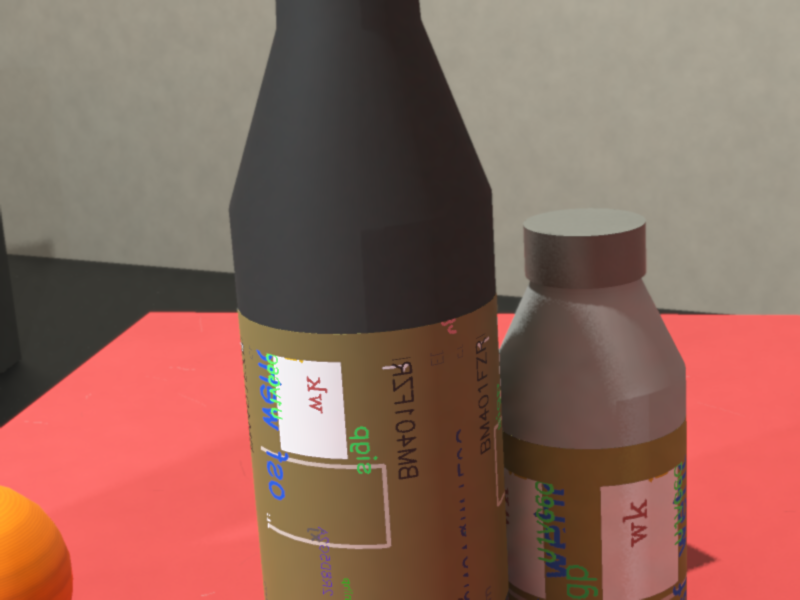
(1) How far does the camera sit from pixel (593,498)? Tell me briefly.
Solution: The z-distance from the camera to pixel (593,498) is 0.341 m.
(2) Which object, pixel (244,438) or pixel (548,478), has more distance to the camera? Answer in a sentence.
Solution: Of pixel (244,438) and pixel (548,478), the more distant from the viewpoint is pixel (244,438).
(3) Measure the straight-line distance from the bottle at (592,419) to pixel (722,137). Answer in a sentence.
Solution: In the real scene, the bottle at (592,419) and pixel (722,137) are separated by 3.216 m, point to point.
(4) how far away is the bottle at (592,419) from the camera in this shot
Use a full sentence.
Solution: The camera's distance to the bottle at (592,419) comes out to 0.335 m.
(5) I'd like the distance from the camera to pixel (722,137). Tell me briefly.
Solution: The z-distance from the camera to pixel (722,137) is 3.436 m.
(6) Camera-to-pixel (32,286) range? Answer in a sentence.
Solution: In this image, the depth of pixel (32,286) is roughly 4.225 m.
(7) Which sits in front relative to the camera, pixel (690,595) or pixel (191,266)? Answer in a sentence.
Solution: For pixel (690,595) versus pixel (191,266), closer to the camera is pixel (690,595).
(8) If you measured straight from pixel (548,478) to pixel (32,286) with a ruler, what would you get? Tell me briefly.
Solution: Between pixel (548,478) and pixel (32,286), the distance is 4.047 m.
